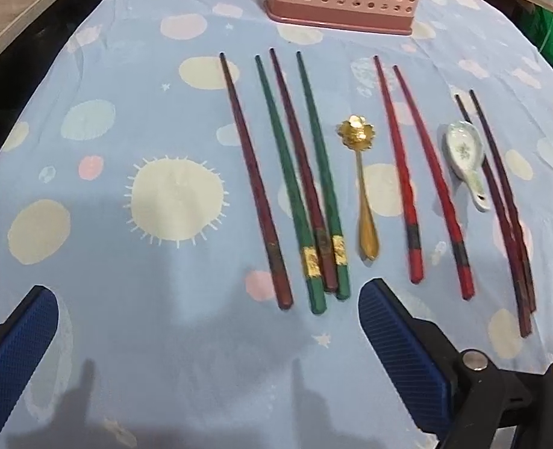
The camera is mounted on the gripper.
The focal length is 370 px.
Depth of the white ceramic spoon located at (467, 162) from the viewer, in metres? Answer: 0.283 m
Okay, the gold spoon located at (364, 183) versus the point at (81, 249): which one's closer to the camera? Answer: the point at (81, 249)
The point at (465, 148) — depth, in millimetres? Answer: 289 mm
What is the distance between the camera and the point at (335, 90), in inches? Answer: 12.1 in
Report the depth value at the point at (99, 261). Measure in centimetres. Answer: 20.0 cm
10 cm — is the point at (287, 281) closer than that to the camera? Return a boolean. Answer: false
